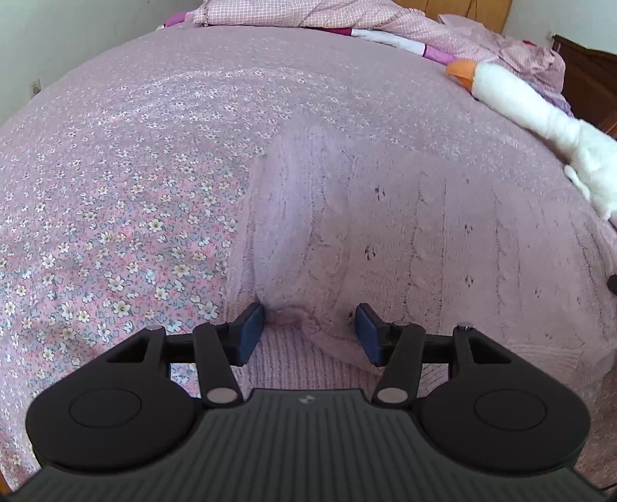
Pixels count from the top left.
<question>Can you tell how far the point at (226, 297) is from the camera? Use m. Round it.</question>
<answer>Approx. 0.17 m</answer>
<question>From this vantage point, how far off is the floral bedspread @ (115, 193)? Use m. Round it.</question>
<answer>Approx. 0.22 m</answer>
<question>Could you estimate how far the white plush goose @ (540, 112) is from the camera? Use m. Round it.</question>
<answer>Approx. 0.48 m</answer>
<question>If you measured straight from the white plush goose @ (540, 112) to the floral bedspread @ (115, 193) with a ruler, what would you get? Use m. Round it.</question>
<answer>Approx. 0.82 m</answer>
